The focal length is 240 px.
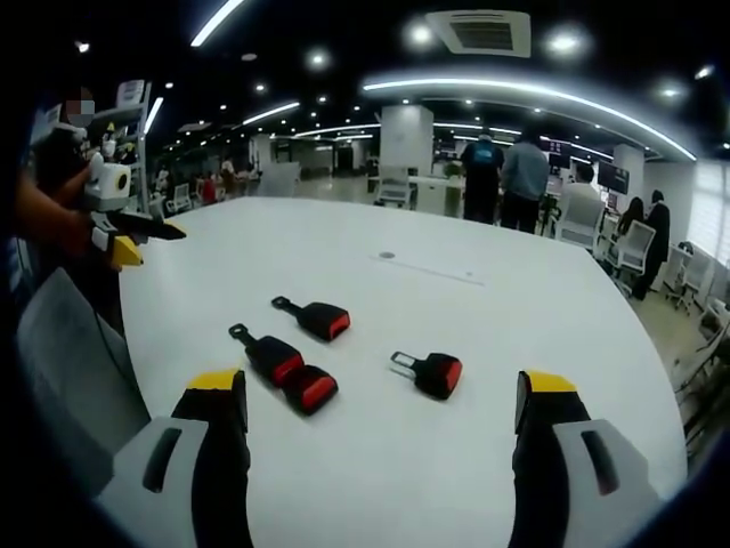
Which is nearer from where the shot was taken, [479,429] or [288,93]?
[479,429]

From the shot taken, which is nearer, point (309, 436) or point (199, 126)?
point (309, 436)

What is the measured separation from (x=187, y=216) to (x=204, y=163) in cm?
505.0

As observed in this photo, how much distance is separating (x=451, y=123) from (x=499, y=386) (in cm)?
637.4

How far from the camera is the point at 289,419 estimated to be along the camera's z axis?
212 millimetres

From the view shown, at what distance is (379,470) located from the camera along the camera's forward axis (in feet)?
0.54

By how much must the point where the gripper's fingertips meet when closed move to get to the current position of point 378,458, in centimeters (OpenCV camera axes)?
(0.2, 11.5, 5.2)

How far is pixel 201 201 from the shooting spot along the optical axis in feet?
13.97

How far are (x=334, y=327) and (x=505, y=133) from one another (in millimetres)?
6336

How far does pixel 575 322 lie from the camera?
344mm

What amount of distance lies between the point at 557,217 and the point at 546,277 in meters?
2.10

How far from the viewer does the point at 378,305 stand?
1.387 ft

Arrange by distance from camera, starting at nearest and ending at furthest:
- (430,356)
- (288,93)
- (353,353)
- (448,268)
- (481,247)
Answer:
(430,356) → (353,353) → (448,268) → (481,247) → (288,93)

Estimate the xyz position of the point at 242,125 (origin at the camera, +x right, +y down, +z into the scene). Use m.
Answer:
(-3.489, -3.952, 4.979)

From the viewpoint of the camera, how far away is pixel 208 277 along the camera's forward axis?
0.50 metres

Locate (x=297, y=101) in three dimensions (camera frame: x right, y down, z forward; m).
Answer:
(-1.742, -3.995, 4.460)

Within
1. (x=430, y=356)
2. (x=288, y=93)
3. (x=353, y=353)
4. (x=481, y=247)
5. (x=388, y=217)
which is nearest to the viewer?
(x=430, y=356)

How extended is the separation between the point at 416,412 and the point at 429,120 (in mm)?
5934

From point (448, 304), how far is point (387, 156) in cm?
541.6

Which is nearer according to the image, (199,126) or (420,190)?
(420,190)

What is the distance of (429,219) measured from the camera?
1.03m

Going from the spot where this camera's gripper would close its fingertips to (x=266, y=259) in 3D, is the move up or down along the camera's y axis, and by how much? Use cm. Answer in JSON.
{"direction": "up", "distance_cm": 9.2}

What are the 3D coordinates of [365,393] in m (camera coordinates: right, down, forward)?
(-0.006, 0.141, 0.253)

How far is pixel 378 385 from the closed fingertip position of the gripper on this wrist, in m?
0.16

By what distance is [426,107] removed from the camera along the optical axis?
4.53 metres

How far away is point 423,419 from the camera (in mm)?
218

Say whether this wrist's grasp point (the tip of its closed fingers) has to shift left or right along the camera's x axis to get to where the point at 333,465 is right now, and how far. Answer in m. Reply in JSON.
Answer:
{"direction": "left", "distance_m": 0.039}
